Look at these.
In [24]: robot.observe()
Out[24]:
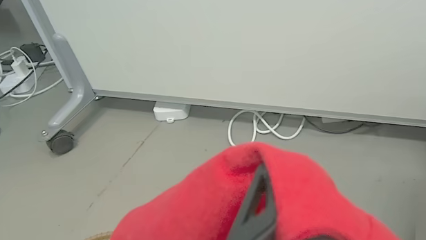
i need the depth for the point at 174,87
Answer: 93.6 centimeters.
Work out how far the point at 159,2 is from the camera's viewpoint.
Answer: 78.5 centimeters.
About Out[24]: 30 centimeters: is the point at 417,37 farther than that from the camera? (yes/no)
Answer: Yes.
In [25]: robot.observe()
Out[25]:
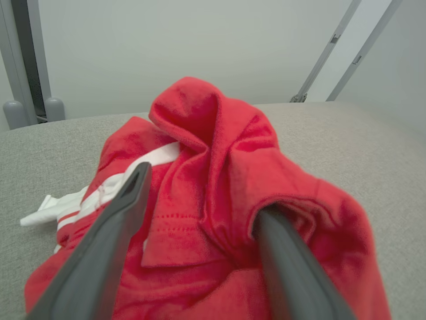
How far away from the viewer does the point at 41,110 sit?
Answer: 49.0 centimeters.
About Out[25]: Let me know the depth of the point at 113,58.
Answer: 50.6 centimeters.
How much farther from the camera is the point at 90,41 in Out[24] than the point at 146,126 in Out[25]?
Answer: 80.1 centimeters.
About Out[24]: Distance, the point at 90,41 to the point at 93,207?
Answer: 41.4 centimeters.
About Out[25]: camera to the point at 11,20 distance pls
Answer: 35.1 centimeters.
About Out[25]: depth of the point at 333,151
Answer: 39.1 centimeters.
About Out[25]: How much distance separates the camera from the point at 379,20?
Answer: 78.4 centimeters.
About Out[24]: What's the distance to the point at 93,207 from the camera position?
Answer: 80.7 centimeters.
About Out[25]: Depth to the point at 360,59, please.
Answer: 87.3 centimeters.
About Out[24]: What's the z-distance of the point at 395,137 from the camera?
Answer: 78.2 centimeters.
